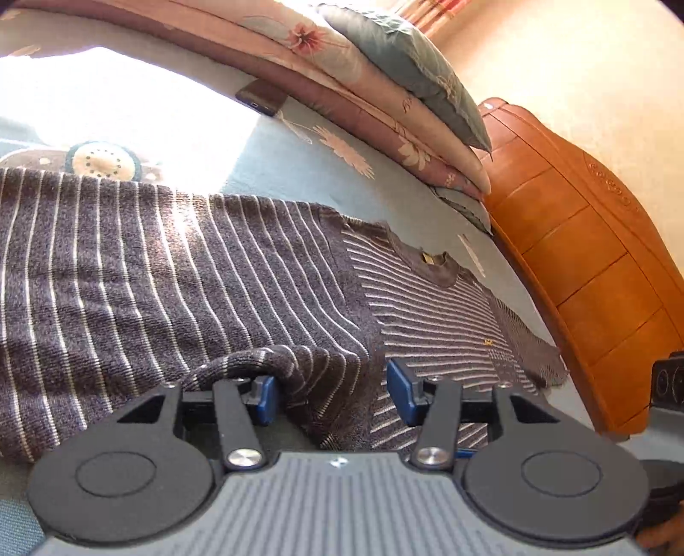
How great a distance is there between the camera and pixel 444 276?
0.47 meters

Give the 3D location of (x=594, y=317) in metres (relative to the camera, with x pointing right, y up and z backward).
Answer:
(0.909, -0.105, -0.860)

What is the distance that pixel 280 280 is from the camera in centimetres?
22.2

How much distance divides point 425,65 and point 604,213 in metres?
0.96

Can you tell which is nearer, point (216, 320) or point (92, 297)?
point (92, 297)

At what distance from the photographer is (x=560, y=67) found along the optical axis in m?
1.14

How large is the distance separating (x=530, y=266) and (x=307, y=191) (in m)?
1.08

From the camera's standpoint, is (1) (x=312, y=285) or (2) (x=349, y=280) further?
(2) (x=349, y=280)

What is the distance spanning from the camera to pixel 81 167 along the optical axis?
154 millimetres

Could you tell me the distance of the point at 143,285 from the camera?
146 millimetres

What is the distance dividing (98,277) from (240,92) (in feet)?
1.42

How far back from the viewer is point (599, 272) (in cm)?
88.5

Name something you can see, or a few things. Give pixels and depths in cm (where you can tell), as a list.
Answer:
- folded quilts (385,114): 74.0 cm
- wooden headboard (598,273): 88.6 cm
- sleeve (149,266): 15.6 cm
- rolled cuff (252,364)

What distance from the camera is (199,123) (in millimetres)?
290

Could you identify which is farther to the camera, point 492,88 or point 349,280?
point 492,88

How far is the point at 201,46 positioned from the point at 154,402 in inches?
26.19

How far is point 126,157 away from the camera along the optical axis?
0.19 metres

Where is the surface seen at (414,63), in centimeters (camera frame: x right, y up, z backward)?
(17.2, 50.8, -57.8)
